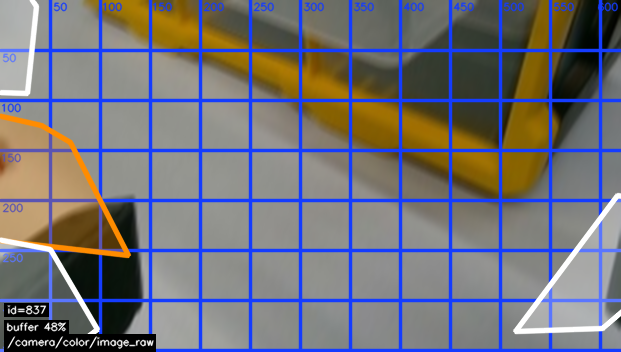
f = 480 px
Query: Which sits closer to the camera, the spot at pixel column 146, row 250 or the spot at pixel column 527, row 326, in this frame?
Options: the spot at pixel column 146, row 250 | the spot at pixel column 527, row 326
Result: the spot at pixel column 527, row 326
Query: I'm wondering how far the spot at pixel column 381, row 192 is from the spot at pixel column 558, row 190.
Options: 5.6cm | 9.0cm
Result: 9.0cm
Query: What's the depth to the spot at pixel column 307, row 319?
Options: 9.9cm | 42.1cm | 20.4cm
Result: 20.4cm
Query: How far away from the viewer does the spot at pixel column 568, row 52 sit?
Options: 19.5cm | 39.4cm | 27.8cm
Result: 19.5cm
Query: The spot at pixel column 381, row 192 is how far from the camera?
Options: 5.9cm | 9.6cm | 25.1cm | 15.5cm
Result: 25.1cm
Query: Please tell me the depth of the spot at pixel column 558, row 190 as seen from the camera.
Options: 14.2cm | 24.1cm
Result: 24.1cm
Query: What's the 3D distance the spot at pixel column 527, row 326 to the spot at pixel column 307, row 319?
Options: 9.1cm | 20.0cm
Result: 9.1cm
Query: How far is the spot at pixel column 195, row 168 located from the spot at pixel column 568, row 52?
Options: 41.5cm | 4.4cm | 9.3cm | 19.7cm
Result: 19.7cm
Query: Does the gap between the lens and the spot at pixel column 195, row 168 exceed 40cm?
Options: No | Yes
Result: No
